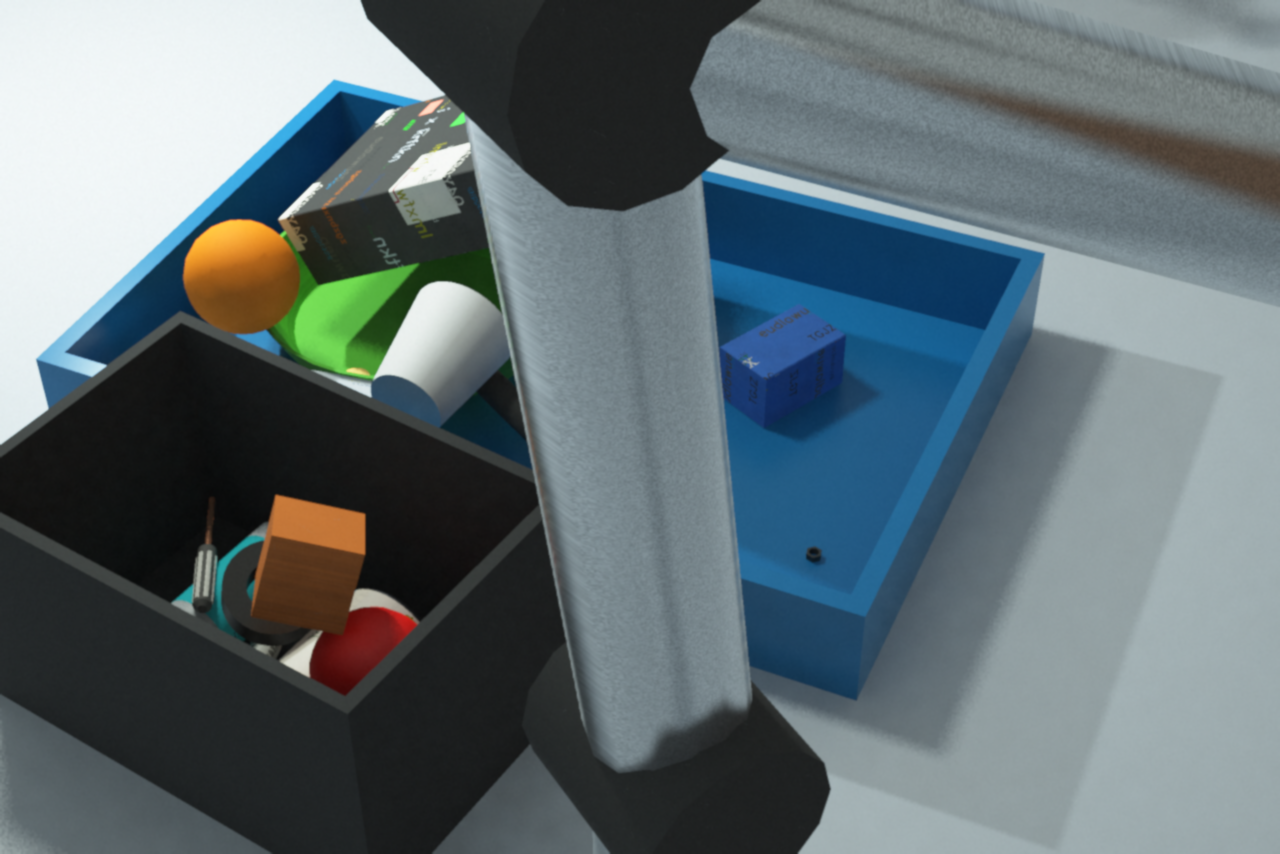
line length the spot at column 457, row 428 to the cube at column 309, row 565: 0.36 m
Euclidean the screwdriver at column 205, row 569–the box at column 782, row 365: 0.43 m
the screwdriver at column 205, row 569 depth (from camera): 1.24 m
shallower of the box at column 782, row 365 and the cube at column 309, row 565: the cube
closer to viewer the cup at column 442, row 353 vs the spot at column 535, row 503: the spot at column 535, row 503
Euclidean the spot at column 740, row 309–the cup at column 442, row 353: 0.29 m
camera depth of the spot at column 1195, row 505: 1.37 m
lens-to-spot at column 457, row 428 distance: 1.43 m
